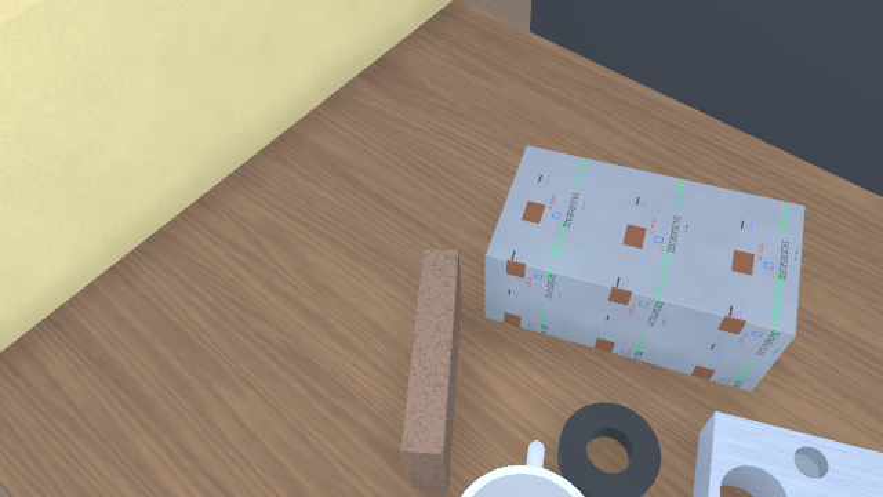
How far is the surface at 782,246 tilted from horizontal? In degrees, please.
0
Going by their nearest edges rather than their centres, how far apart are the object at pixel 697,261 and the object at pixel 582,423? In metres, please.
0.05
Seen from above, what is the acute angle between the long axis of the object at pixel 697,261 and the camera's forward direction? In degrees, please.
67
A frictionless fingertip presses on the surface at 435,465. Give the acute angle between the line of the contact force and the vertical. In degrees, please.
90
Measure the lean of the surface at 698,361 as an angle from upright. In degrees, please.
0
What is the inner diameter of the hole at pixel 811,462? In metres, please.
0.02
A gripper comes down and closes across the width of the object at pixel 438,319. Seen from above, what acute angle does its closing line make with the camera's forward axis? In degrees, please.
86
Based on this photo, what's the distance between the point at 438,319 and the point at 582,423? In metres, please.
0.13
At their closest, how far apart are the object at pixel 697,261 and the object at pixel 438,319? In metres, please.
0.02
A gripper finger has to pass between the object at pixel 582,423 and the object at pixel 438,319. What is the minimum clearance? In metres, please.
0.08
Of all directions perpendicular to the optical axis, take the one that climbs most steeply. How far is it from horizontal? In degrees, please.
35
